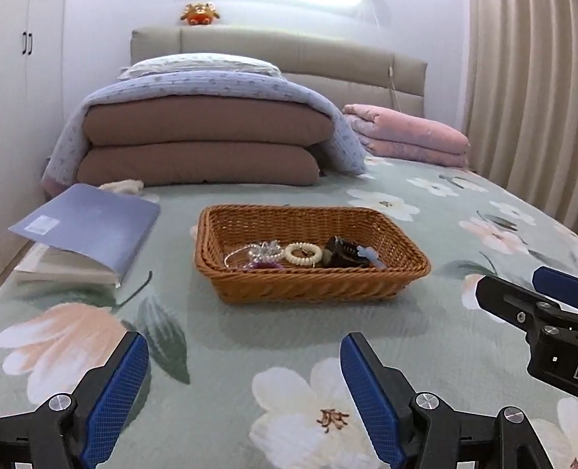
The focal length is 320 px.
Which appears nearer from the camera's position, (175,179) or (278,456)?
(278,456)

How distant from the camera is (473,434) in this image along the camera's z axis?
66mm

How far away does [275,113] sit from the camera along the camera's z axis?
753mm

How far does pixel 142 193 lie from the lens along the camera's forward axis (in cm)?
66.2

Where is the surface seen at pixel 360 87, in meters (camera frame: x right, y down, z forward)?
(0.461, -0.904, 1.805)

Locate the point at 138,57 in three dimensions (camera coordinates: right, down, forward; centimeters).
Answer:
(-79.6, -99.9, 144.6)

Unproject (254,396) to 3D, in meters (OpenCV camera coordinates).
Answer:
(-0.027, 0.140, 0.251)

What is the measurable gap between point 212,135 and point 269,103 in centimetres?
16.6

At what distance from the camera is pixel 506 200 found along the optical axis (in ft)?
3.560

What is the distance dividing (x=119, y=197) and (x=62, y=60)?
171.5 cm

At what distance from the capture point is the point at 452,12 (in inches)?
72.06

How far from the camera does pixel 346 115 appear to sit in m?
1.691

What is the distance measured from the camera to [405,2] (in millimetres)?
1756

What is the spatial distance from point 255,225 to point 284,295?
148 millimetres

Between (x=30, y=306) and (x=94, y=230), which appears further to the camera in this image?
(x=94, y=230)

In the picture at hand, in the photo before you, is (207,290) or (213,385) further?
(207,290)

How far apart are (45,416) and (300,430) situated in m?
0.217

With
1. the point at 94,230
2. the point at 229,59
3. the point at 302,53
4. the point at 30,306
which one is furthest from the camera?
the point at 302,53

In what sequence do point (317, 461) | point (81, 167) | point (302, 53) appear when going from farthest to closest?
point (302, 53) → point (81, 167) → point (317, 461)

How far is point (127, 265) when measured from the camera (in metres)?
0.391

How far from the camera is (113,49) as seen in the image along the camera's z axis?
4.924ft

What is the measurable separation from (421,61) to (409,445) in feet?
7.663

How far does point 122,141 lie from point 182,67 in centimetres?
65.8
